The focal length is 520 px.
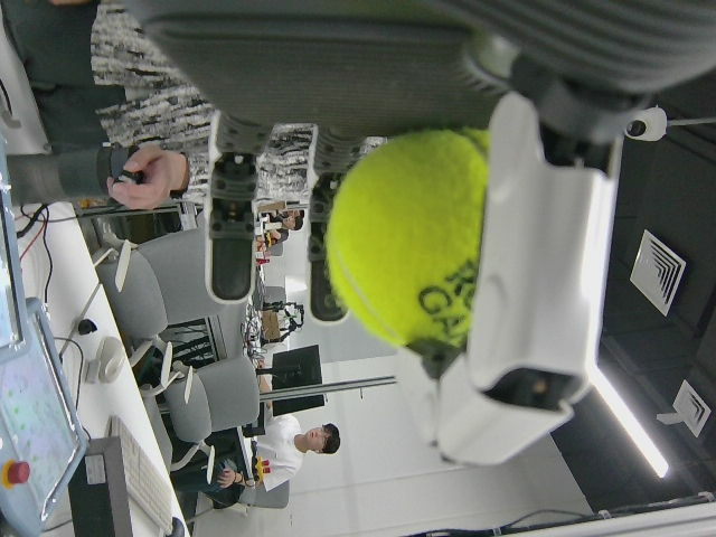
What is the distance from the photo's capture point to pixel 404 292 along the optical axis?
0.098m

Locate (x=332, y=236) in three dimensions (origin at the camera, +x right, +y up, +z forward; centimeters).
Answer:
(-0.5, 0.6, 10.4)

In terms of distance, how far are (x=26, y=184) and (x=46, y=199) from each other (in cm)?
3.9

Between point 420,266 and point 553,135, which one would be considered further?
point 420,266

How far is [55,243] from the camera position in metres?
1.016

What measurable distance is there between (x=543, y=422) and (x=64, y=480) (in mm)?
795

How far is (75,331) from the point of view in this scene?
1052 mm

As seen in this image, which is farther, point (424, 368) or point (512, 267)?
point (424, 368)

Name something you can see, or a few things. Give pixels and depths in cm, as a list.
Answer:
- ball (414, 239): 9.6 cm

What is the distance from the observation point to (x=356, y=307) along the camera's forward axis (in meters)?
0.106

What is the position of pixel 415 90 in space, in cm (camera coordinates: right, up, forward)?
(1.0, 3.1, 9.1)

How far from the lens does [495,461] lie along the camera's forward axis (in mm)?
87

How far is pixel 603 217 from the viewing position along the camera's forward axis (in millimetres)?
69

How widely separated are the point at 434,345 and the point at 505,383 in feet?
0.085

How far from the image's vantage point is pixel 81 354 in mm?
1050

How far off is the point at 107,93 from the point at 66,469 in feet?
2.506

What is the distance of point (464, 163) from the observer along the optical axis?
9.7 centimetres

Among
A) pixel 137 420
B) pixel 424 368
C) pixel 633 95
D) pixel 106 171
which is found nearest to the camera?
pixel 633 95
